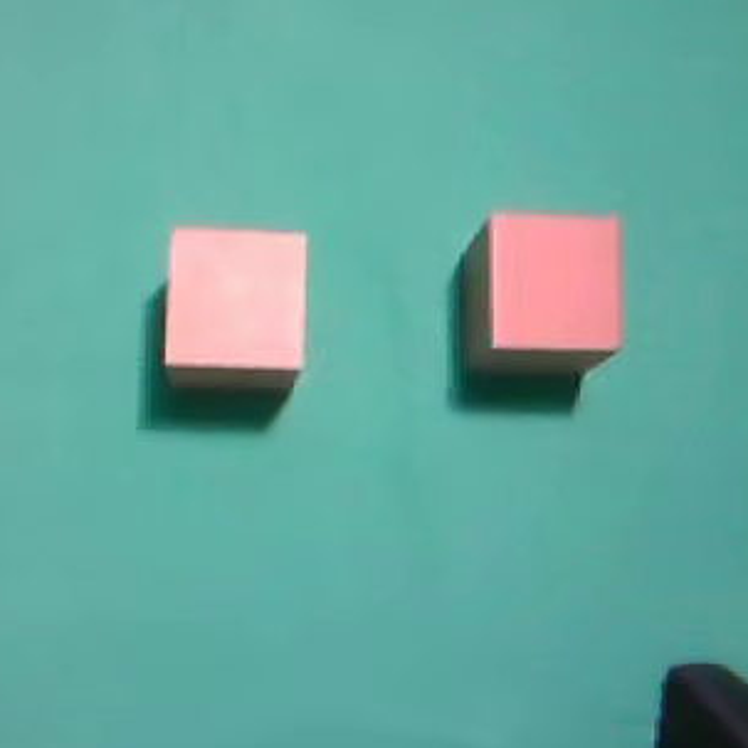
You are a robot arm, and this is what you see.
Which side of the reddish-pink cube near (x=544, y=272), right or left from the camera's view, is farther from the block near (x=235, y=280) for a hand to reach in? right
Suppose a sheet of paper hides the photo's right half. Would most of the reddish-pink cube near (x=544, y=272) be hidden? yes
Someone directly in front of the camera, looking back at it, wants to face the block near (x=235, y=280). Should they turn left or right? right
